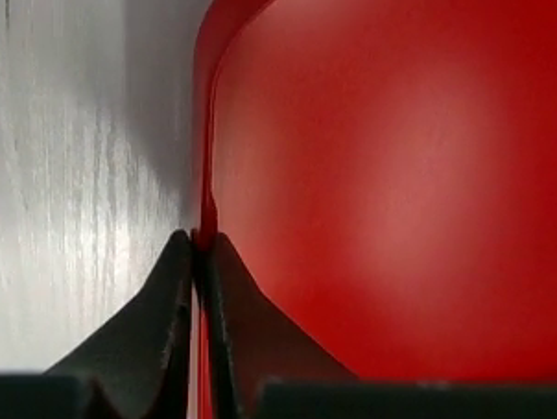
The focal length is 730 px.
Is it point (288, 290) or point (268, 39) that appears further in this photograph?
point (288, 290)

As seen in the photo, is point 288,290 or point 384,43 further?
point 288,290

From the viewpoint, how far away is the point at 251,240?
16.6cm

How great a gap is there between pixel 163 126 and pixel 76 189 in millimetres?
23

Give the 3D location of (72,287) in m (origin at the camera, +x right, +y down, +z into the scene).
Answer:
(-0.048, 0.018, 0.166)

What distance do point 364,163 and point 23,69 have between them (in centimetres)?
7.3

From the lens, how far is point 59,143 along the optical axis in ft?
0.43

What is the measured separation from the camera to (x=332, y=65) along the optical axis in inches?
5.19

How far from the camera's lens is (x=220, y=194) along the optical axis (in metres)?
0.15

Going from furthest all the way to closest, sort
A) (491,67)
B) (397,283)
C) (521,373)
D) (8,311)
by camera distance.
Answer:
(521,373) > (397,283) > (8,311) > (491,67)

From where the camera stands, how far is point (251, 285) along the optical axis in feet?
0.37

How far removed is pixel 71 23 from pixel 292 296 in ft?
0.32

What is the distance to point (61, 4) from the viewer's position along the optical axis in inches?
4.30

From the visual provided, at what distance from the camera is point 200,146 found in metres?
0.12

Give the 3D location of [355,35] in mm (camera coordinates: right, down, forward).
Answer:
(13, -31, 128)

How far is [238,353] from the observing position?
0.09 m

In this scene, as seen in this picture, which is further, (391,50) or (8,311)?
(8,311)

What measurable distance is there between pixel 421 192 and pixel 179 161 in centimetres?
5.8

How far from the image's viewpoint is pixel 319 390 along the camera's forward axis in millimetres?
35

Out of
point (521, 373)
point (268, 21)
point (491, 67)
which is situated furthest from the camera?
point (521, 373)

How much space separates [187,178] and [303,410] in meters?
0.12

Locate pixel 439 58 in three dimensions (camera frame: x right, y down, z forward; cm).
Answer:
(3.0, -2.8, 13.7)
